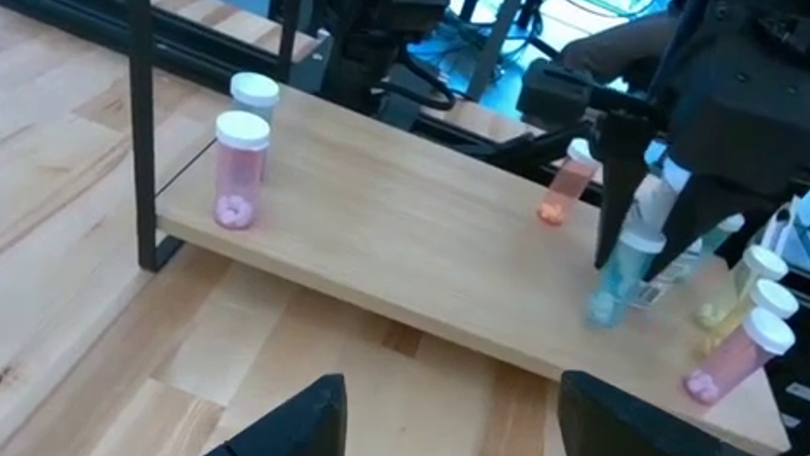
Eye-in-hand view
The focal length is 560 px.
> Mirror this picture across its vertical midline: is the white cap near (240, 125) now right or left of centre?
right
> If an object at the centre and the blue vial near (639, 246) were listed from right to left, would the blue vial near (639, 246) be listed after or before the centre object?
before
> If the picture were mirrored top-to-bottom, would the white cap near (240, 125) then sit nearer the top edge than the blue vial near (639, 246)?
no
